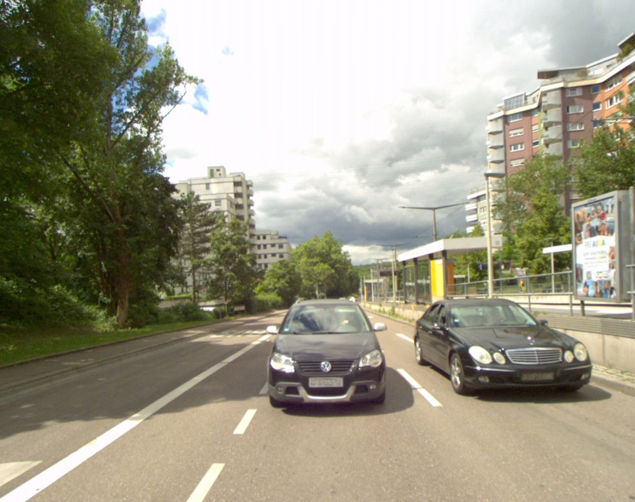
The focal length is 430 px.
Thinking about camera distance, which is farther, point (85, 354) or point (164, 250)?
point (164, 250)

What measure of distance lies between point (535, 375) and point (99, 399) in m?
7.16

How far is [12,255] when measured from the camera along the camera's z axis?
19.5 metres

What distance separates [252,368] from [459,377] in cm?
557

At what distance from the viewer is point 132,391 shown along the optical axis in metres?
7.99

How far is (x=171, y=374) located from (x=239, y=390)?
117 inches

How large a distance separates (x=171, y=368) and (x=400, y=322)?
665 inches

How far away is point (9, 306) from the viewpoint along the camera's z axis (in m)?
19.1

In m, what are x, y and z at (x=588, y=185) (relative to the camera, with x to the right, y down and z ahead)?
(26.76, -6.31, 43.94)

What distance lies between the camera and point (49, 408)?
6890 mm

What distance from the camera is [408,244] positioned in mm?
70764

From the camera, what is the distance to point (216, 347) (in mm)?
15526

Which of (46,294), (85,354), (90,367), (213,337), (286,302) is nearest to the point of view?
(90,367)

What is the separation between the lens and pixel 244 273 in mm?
40589

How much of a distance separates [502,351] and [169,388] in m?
6.02

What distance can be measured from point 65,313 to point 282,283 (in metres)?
42.1

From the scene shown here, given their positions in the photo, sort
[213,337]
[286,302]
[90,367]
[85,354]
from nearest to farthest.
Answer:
[90,367]
[85,354]
[213,337]
[286,302]

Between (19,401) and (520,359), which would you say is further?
(19,401)

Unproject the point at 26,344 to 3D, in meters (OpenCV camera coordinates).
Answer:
(-10.92, 3.52, 15.98)

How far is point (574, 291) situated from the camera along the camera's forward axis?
8.49 m

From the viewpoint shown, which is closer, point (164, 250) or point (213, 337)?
point (213, 337)

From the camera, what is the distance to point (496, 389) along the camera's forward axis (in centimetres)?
610

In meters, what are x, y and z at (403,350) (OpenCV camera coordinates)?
(2.62, 3.07, 13.02)
